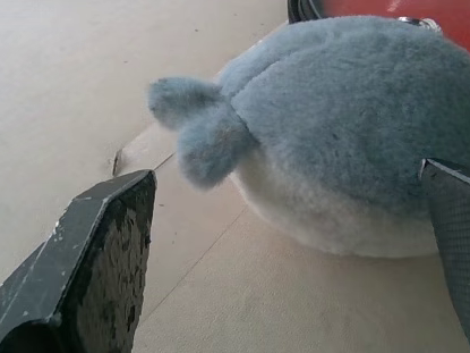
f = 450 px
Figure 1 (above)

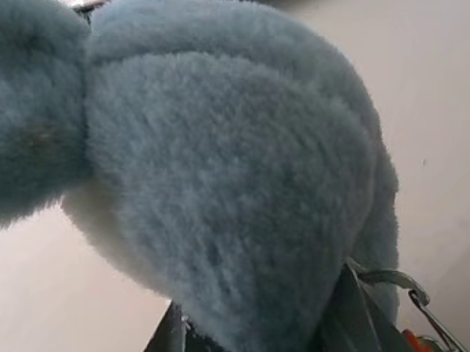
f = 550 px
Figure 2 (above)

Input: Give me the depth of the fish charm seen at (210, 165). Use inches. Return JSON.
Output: {"answer_in": 2.5}
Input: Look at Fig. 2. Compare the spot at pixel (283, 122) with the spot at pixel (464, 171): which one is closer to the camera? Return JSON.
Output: {"answer": "spot at pixel (283, 122)"}
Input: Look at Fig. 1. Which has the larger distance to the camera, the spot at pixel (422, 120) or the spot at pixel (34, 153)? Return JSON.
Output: {"answer": "spot at pixel (34, 153)"}
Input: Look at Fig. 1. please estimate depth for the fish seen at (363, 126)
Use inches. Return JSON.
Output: {"answer_in": 4.2}
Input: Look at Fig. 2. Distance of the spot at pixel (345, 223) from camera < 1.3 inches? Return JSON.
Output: {"answer": false}
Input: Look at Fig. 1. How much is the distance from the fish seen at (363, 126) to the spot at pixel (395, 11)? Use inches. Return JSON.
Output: {"answer_in": 5.5}
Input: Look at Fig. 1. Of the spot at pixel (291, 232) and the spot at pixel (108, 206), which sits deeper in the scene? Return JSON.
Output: {"answer": "spot at pixel (291, 232)"}
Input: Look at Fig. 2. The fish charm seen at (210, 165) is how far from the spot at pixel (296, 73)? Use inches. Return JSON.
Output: {"answer_in": 0.8}
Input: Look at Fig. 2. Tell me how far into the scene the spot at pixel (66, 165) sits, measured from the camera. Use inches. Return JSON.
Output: {"answer_in": 2.6}
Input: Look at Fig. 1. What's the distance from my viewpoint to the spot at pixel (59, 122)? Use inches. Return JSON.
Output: {"answer_in": 7.1}
